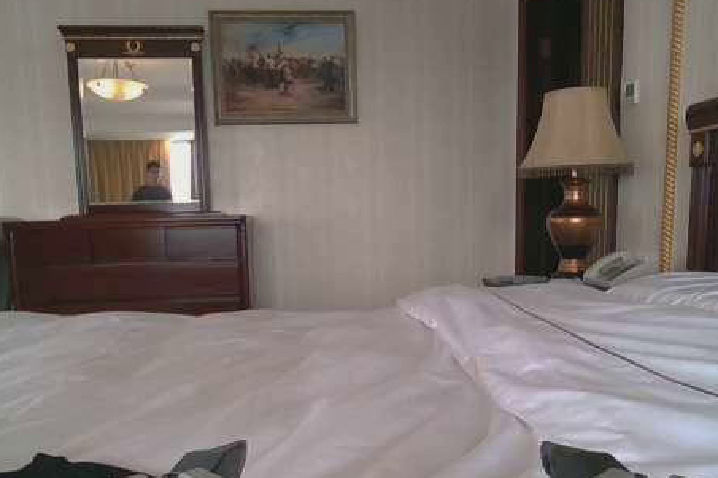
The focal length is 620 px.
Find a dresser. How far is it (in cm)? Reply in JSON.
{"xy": [99, 262], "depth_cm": 305.9}
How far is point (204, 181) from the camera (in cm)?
347.7
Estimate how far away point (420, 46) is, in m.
3.545
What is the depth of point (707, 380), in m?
0.699
